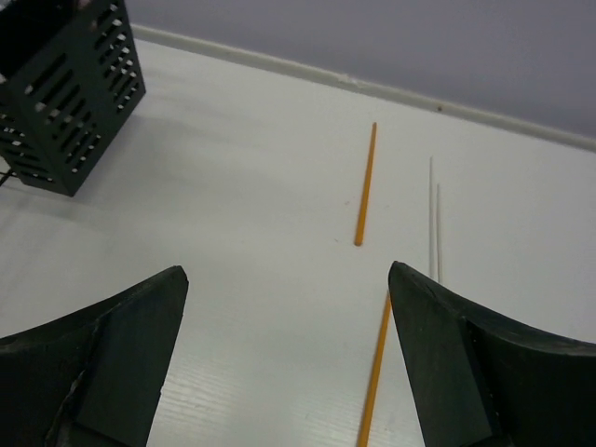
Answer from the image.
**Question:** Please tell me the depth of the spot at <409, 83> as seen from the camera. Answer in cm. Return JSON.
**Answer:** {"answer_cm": 53.1}

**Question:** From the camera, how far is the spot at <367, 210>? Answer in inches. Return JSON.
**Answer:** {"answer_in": 15.9}

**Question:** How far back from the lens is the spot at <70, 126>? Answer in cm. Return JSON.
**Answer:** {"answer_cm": 29.8}

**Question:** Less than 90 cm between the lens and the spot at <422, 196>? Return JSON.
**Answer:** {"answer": true}

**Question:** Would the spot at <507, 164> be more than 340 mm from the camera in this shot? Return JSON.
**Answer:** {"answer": true}

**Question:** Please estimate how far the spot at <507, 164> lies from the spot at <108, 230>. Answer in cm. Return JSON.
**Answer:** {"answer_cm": 47.3}

